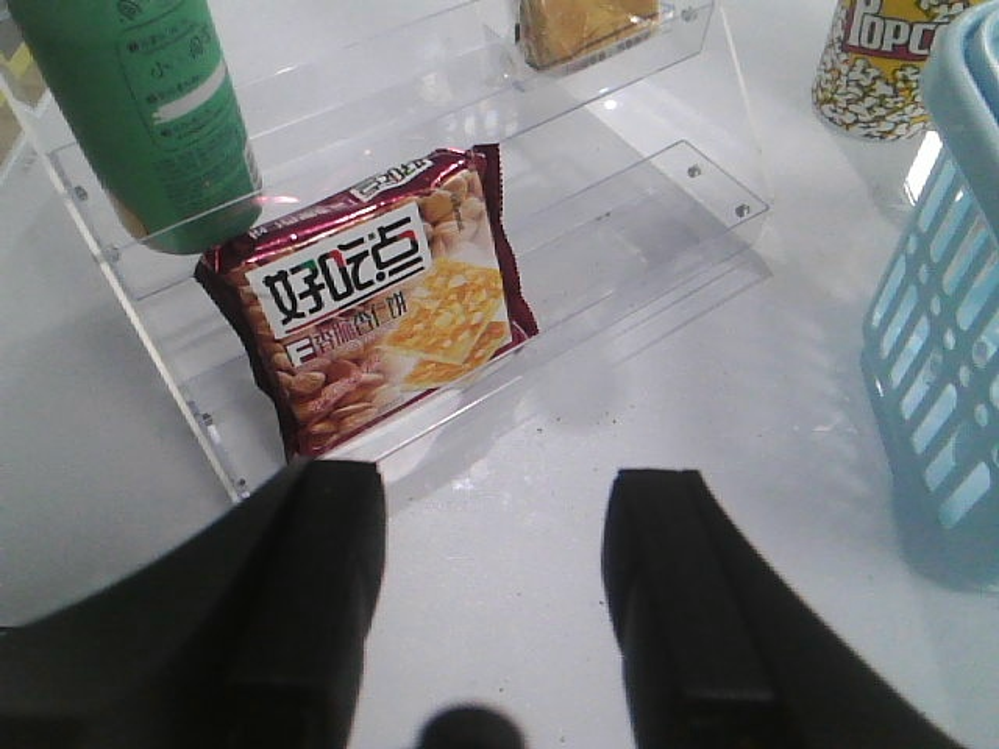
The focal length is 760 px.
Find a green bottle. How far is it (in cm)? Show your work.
Pixel: (142, 110)
Endpoints: (77, 141), (227, 64)
Size in the image = sqrt((227 - 77)**2 + (141 - 64)**2) = 169 px
Actual size ~ 6.6 cm
Distance from the camera = focal length * actual size / size in the image = 760 * 6.6 / 169 = 29.7 cm
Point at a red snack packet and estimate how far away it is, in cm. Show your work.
Pixel: (383, 295)
Endpoints: (249, 360), (505, 232)
Size in the image = sqrt((505 - 249)**2 + (360 - 232)**2) = 286 px
Actual size ~ 13.7 cm
Distance from the camera = focal length * actual size / size in the image = 760 * 13.7 / 286 = 36.4 cm
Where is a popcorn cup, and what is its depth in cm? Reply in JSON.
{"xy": [882, 63], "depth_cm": 51.0}
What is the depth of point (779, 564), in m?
0.371
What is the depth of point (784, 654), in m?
0.076
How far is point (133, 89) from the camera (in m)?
0.282
